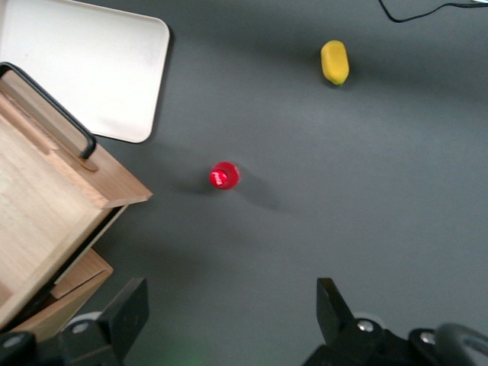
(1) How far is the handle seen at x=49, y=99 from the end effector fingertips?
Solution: 0.382 m
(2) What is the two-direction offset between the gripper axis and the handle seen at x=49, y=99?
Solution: left 0.255 m, up 0.134 m
